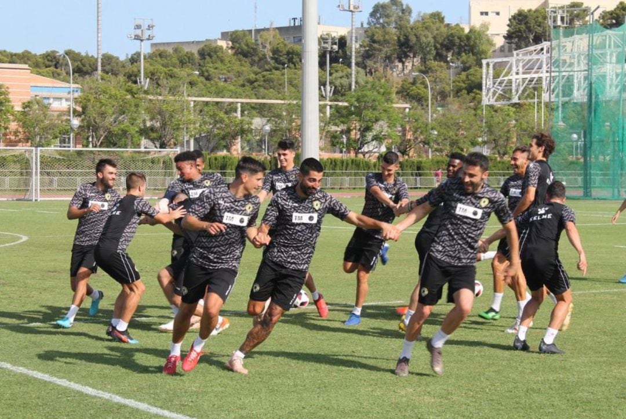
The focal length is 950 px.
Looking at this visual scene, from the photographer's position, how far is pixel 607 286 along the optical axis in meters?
15.4

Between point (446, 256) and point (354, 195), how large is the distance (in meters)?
44.0

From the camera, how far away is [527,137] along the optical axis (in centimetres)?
7956

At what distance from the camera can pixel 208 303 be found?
8344 millimetres

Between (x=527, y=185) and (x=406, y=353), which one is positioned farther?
(x=527, y=185)

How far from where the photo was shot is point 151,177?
4800cm

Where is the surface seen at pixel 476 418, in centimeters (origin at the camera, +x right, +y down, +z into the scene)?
(122, 156, 710)

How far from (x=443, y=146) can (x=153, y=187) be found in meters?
34.4

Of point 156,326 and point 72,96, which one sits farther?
point 72,96

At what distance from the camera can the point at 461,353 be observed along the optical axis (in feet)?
32.0

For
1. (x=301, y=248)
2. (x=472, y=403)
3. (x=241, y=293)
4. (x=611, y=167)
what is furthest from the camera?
(x=611, y=167)

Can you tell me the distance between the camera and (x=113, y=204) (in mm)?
11234

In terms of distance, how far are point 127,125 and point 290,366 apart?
5626 centimetres

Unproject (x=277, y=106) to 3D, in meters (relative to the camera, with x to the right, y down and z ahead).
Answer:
(-2.81, -8.10, 74.88)

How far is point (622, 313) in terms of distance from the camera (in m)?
12.5

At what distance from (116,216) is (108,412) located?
3.76 m

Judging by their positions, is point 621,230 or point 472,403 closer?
point 472,403

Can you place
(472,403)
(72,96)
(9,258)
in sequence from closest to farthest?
(472,403) → (9,258) → (72,96)

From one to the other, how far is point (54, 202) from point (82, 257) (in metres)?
33.1

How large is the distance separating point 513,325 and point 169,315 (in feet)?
14.2

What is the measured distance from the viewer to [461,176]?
8695 mm

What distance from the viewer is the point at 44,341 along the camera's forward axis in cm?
1021

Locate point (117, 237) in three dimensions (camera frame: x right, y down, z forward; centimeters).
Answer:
(-216, 31, 1051)
